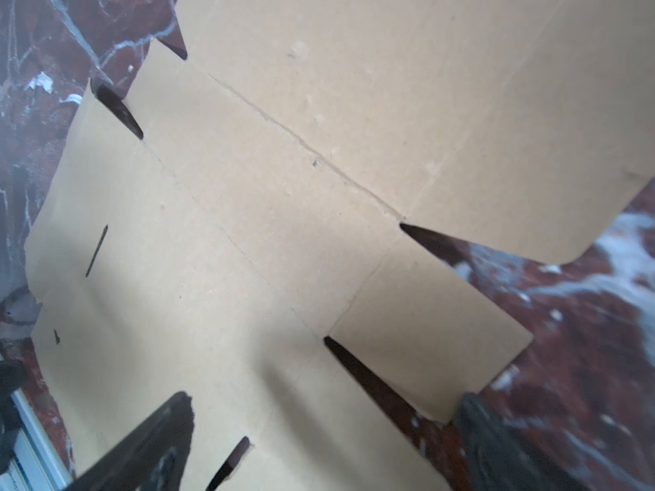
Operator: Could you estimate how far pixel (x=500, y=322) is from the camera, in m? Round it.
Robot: 0.09 meters.
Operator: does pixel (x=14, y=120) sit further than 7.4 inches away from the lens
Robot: Yes.
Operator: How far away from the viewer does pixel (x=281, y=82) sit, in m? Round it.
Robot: 0.12 meters.
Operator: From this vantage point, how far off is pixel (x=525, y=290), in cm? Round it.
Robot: 9 centimeters.
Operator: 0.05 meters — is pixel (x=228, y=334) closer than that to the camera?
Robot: No.
